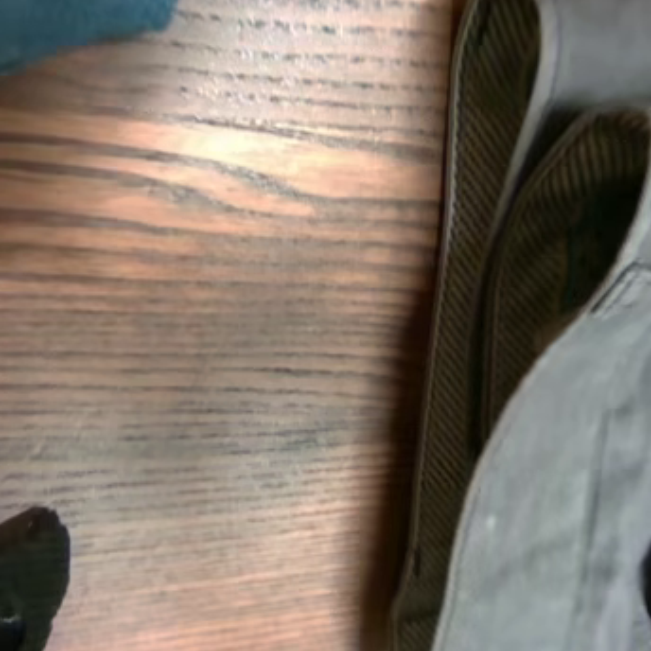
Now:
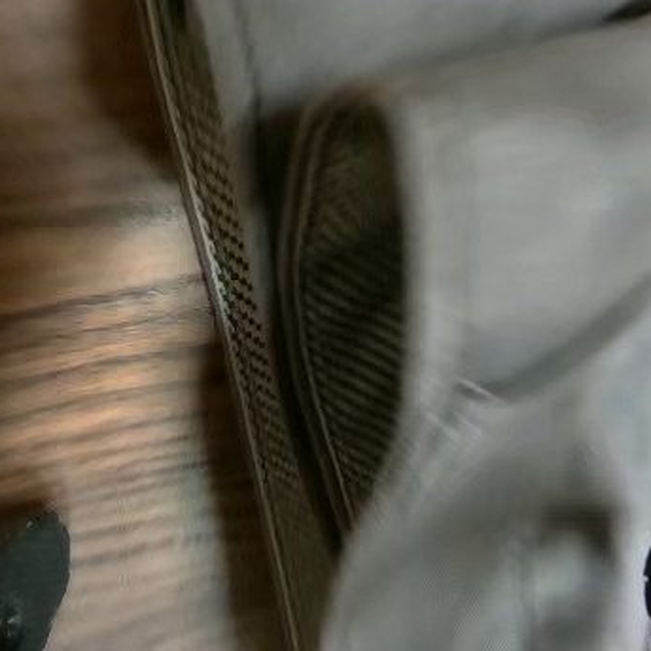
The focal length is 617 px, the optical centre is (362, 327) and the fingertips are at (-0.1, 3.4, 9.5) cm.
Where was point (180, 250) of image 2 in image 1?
[430, 183]
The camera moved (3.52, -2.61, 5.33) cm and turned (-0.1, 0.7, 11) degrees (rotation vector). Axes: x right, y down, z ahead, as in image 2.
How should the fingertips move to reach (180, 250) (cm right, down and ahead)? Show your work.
Same point in image 1: (430, 183)
Lens distortion: small
With the camera's turn undone = (430, 183) rotated by (0.1, -0.7, -11) degrees = (394, 172)
Disparity in x = 394 − 180 = 214 px
Pixels from centre = 394 − 362 = 32 px
Depth = (focal length × move right − pixels from centre × move ahead) / disparity = (617 × 3.52 − 32 × 5.33) / 214 = (2171.84 − 170.56) / 214 = 2001.28 / 214 = 9.4 cm
Right of the camera = (x − centre x) × depth / focal length = (180 − 362) × 9.4 / 617 = -2.8 cm
Down from the camera = (y − centre y) × depth / focal length = (250 − 327) × 9.4 / 617 = -1.2 cm
From the fingertips = (right, down, depth) − fingertips = (-2.8, -1.2, 9.4) − (-0.1, 3.4, 9.5) = (-2.7, -4.6, -0.1) cm
Between the fingers? no
